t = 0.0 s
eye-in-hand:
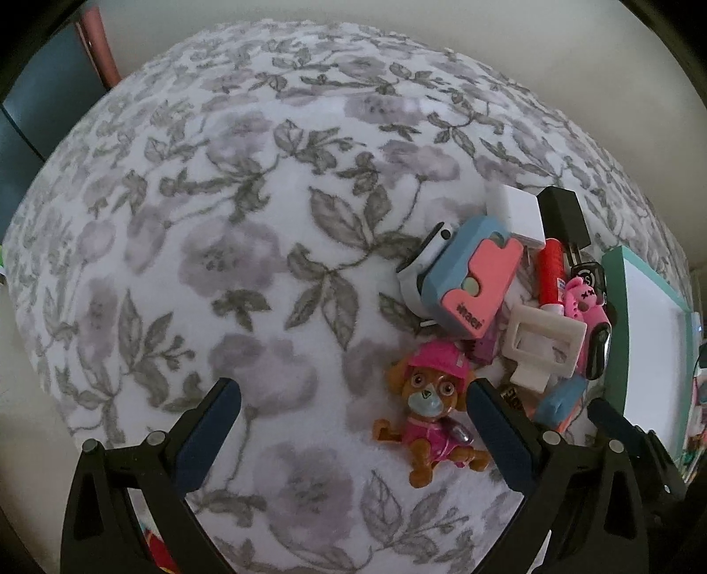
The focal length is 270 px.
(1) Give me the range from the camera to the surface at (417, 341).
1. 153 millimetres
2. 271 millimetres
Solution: 1. 153 millimetres
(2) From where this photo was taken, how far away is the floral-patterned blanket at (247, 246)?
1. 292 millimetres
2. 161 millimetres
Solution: 2. 161 millimetres
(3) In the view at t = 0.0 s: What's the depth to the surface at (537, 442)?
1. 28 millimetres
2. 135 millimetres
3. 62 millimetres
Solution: 3. 62 millimetres
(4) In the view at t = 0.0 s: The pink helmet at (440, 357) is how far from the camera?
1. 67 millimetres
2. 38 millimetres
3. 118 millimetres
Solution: 3. 118 millimetres
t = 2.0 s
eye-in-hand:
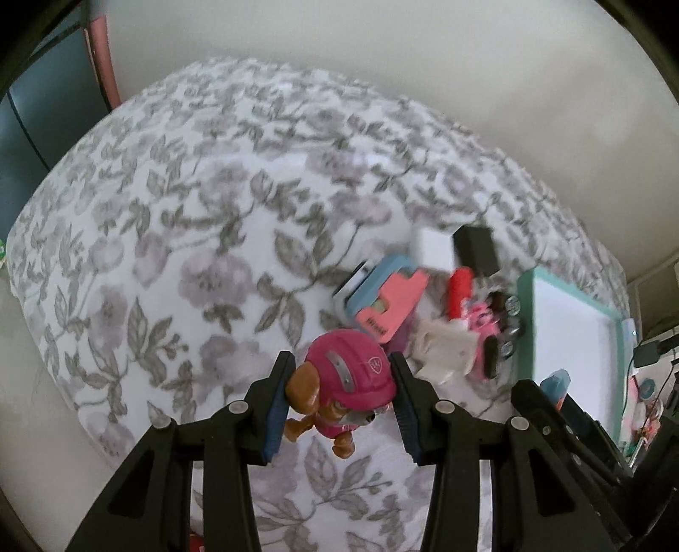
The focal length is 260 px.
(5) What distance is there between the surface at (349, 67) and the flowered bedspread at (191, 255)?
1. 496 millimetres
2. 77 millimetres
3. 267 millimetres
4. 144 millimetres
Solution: 1. 496 millimetres
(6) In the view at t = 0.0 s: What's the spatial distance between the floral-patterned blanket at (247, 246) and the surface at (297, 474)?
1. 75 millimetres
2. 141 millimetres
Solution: 2. 141 millimetres
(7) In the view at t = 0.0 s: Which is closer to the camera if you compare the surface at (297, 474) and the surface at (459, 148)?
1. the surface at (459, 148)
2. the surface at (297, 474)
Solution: 2. the surface at (297, 474)
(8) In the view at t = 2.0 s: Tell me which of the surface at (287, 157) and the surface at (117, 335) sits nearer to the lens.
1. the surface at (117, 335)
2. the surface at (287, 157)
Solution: 1. the surface at (117, 335)
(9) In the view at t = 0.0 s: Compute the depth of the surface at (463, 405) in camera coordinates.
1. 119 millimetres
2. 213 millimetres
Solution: 1. 119 millimetres
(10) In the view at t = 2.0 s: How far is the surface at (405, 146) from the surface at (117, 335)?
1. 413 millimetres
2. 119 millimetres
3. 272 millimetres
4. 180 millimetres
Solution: 1. 413 millimetres
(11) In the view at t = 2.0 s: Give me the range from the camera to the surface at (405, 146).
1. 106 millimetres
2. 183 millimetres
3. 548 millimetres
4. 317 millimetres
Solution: 4. 317 millimetres
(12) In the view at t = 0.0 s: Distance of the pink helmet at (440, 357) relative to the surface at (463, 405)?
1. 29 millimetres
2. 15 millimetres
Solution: 1. 29 millimetres
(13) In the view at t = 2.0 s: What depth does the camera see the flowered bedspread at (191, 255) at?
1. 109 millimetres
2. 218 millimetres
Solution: 2. 218 millimetres
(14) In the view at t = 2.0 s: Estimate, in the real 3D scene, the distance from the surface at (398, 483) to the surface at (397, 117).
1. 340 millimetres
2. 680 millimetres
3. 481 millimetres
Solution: 3. 481 millimetres
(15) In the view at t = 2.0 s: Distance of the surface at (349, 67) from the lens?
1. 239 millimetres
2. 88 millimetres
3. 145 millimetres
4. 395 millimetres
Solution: 4. 395 millimetres
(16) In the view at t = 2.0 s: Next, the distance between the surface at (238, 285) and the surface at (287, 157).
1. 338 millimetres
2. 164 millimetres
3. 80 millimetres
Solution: 2. 164 millimetres
